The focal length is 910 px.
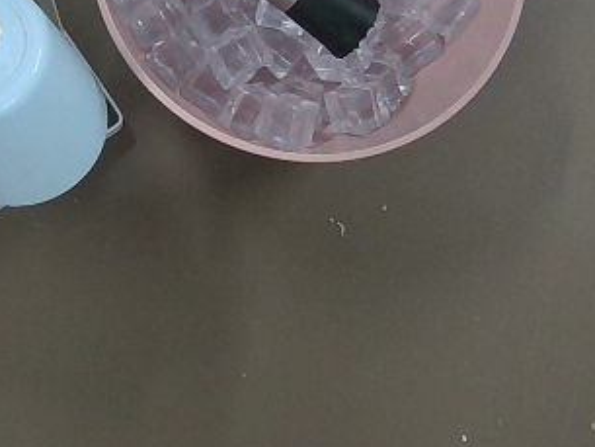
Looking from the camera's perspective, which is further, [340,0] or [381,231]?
[381,231]

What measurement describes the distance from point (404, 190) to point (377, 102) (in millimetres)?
70

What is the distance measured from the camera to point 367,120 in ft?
1.438

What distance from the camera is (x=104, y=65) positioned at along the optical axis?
46.9 cm

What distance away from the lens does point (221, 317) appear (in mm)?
474

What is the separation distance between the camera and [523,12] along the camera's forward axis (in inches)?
20.26

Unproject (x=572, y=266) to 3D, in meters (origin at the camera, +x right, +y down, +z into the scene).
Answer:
(0.146, 0.022, 0.510)

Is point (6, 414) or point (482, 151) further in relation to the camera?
point (482, 151)

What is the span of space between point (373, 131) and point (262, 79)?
5.9 cm

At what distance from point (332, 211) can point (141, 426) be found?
0.147 metres

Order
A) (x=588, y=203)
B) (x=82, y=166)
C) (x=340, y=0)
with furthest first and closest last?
(x=588, y=203), (x=340, y=0), (x=82, y=166)

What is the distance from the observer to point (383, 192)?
0.494m

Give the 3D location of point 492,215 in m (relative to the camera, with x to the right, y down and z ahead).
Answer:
(0.104, -0.005, 0.504)

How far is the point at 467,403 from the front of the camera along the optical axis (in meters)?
0.495

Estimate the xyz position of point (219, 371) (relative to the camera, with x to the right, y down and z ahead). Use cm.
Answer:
(-4.0, 7.5, 47.2)

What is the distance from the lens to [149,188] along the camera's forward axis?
0.470 m

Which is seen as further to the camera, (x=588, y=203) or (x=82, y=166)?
(x=588, y=203)

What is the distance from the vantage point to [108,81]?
468mm

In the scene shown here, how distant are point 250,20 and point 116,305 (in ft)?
0.525

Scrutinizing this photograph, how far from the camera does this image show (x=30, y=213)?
0.458 meters

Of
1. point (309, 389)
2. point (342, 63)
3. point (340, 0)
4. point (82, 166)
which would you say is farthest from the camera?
point (309, 389)

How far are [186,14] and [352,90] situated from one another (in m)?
0.089

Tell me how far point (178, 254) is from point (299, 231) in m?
0.065
